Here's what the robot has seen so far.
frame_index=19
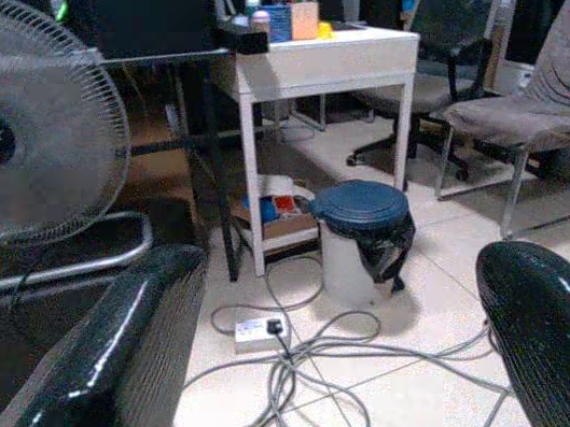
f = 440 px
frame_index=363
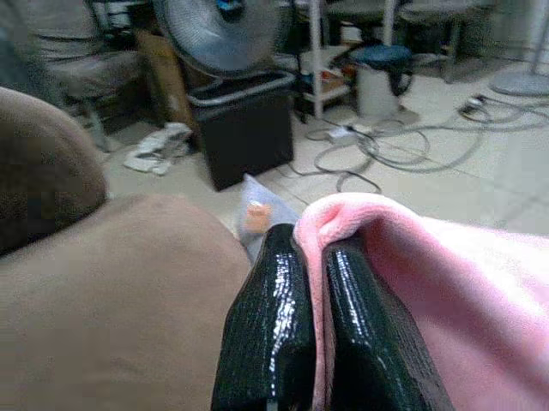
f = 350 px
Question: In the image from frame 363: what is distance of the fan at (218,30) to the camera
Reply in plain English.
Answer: Roughly 117.4 centimetres.

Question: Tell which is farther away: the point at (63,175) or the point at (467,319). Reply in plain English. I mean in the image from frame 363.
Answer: That's the point at (63,175).

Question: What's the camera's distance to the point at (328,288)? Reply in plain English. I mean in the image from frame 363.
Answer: 6.7 centimetres.

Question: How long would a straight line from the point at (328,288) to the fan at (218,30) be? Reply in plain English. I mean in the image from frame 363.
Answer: Just about 128.0 centimetres.

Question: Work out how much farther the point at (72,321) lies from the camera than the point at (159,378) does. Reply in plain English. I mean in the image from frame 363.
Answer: The gap is 6.5 centimetres.

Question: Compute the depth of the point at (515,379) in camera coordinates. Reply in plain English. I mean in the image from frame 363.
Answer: 8.1 centimetres or so.

